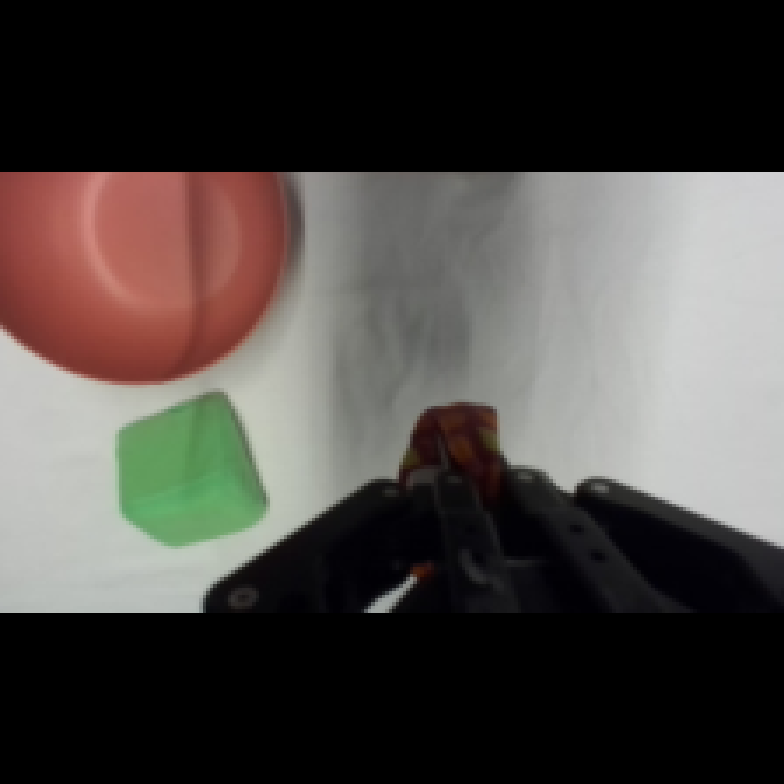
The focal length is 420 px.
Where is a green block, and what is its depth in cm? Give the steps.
Location: (190, 470)
Opposite edges: (163, 412), (206, 541)
Size in pixels = √((206 − 163)² + (541 − 412)²) = 136 px
Actual size ≈ 9.8 cm
Depth = focal length × actual size ÷ size in pixels = 420 × 9.8 ÷ 136 = 30.3 cm
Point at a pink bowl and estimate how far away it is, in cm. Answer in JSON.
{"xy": [138, 271], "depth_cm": 27.8}
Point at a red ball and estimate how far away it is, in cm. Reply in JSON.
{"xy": [460, 439], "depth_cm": 13.8}
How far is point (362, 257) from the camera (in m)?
0.287
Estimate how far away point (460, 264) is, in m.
0.292
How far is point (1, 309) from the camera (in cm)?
23.3
